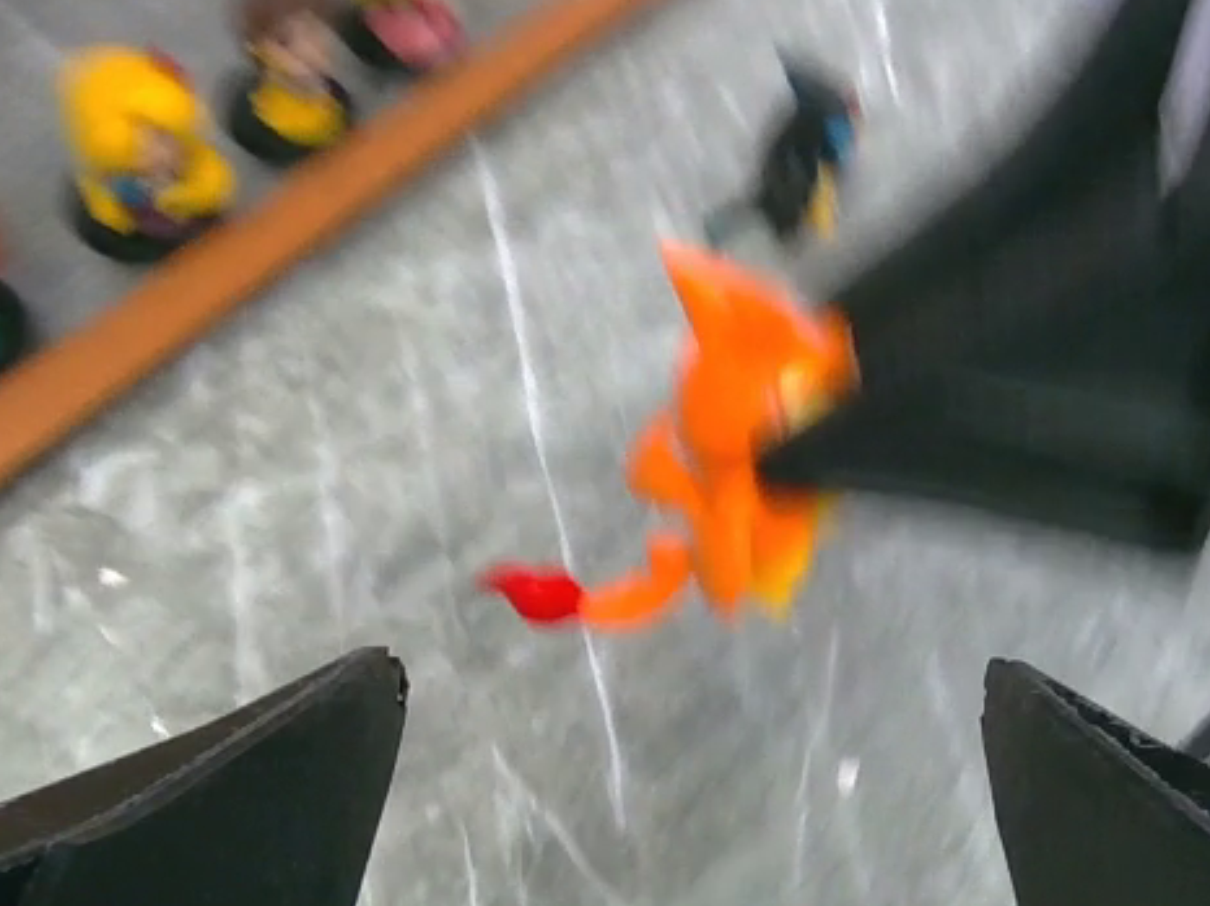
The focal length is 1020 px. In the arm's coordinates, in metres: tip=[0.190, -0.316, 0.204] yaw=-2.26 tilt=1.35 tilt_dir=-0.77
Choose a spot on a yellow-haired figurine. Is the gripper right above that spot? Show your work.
Yellow-haired figurine: at (149, 172)
Where the gripper would land: (509, 872)
Error right in the image ≈ -0.137 m
Error up in the image ≈ 0.189 m
Image right, in the arm's axes = (cos(yaw), sin(yaw)) = (cos(-2.26), sin(-2.26)) = (-0.636, -0.772)
Image up, in the arm's axes = (-sin(yaw), cos(yaw)) = (0.772, -0.636)
Move = error right × image right + error up × image up = -0.137 × (-0.636, -0.772) + 0.189 × (0.772, -0.636) = (0.233, -0.014) m
Target = tip + move = (0.190, -0.316) + (0.233, -0.014) = (0.423, -0.330) m
Distance to move = √(0.233² + (-0.014)²) = 0.233 m
Lined up (within 0.02 m)? 0.233 ≥ 0.02, so no
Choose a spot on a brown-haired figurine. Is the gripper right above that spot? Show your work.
Brown-haired figurine: at (286, 110)
Where the gripper would land: (509, 872)
Error right in the image ≈ -0.109 m
Error up in the image ≈ 0.242 m
Image right, in the arm's axes = (cos(yaw), sin(yaw)) = (cos(-2.26), sin(-2.26)) = (-0.636, -0.772)
Image up, in the arm's axes = (-sin(yaw), cos(yaw)) = (0.772, -0.636)
Move = error right × image right + error up × image up = -0.109 × (-0.636, -0.772) + 0.242 × (0.772, -0.636) = (0.256, -0.070) m
Target = tip + move = (0.190, -0.316) + (0.256, -0.070) = (0.446, -0.386) m
Distance to move = √(0.256² + (-0.070)²) = 0.265 m
Lined up (within 0.02 m)? 0.265 ≥ 0.02, so no
